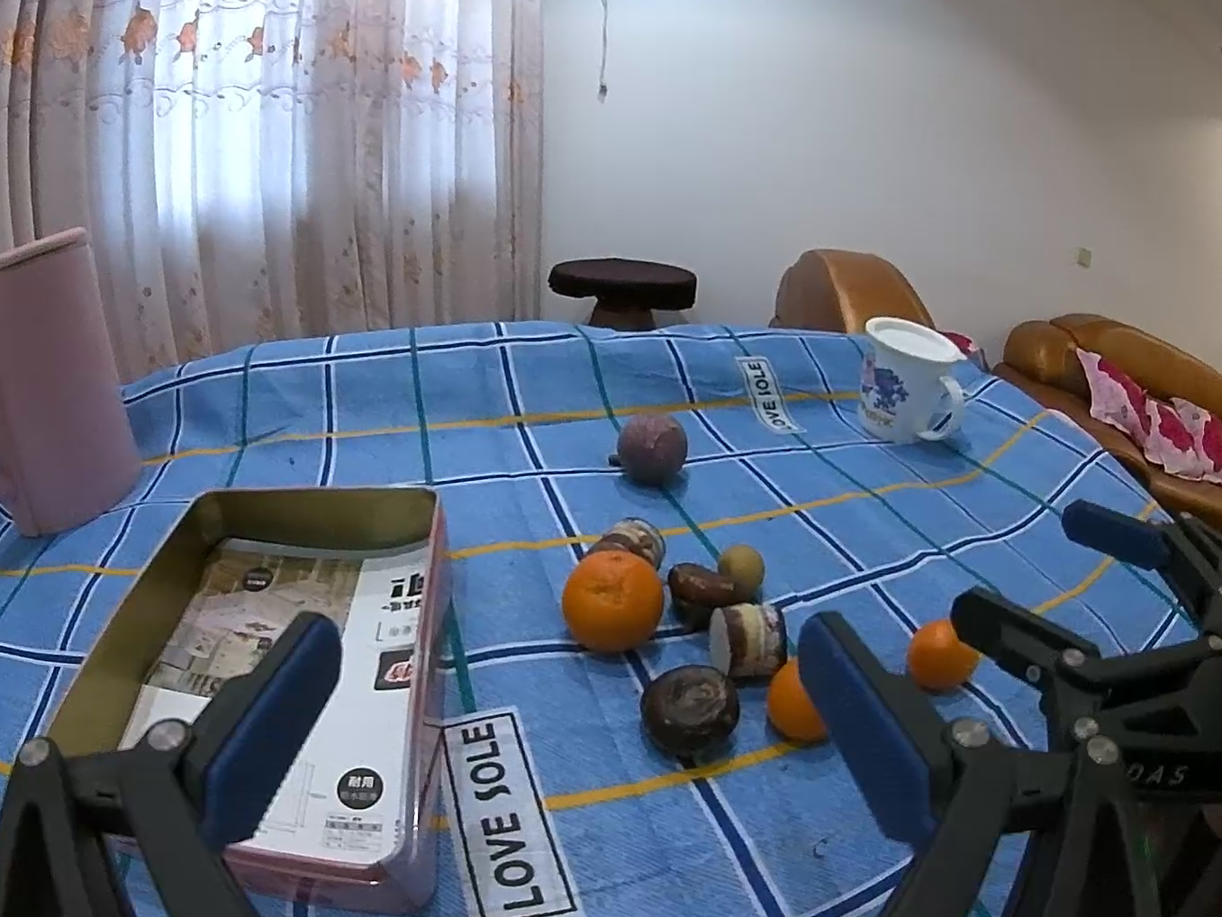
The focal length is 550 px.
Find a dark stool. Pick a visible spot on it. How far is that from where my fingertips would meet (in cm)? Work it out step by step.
Where the fingertips would meet: at (565, 603), depth ≈ 13.1 cm
Dark stool: at (629, 288), depth ≈ 204.9 cm
Ahead = object depth - fingertip depth = 204.9 - 13.1 = 191.8 cm
Right of the fingertips ≈ 24.4 cm
Down from the fingertips ≈ -69.6 cm
Straight-line distance = √(ahead² + right² + down²) = √(191.8² + 24.4² + (-69.6)²) = 205.5 cm
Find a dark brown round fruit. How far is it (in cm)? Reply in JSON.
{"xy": [690, 707], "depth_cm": 19.1}
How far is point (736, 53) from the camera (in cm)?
192.8
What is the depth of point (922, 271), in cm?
213.5
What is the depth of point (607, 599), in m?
0.234
